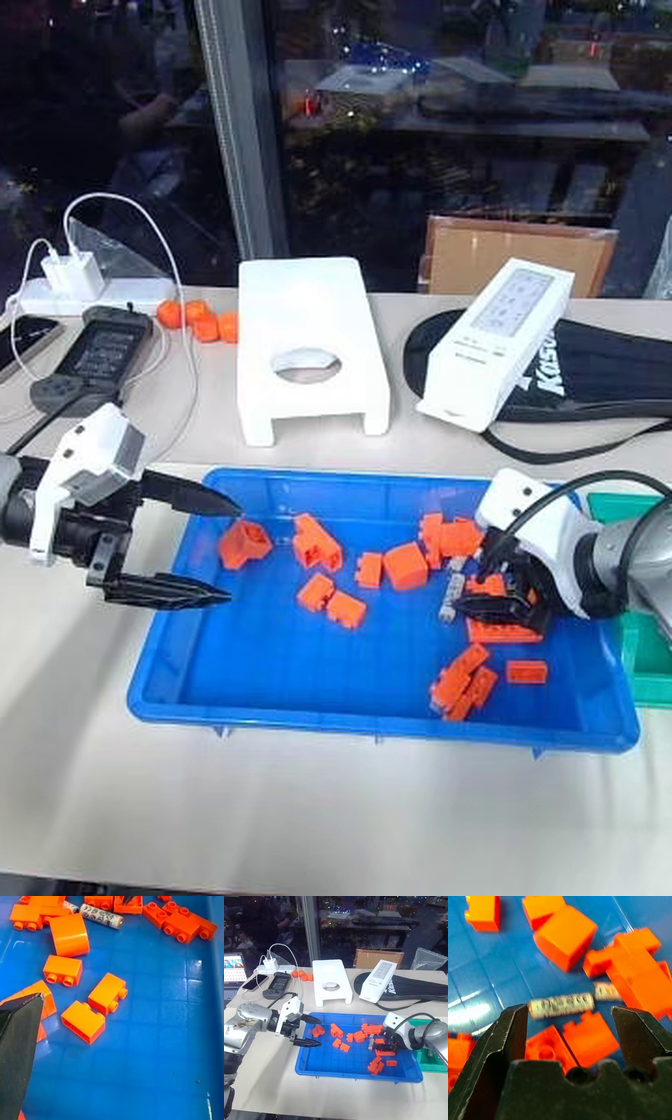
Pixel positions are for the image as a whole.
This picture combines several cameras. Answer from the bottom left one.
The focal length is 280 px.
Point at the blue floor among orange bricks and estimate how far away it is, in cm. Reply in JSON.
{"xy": [135, 1066], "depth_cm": 20.3}
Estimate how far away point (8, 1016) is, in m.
0.074
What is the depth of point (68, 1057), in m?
0.205
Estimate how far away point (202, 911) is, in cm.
29.3
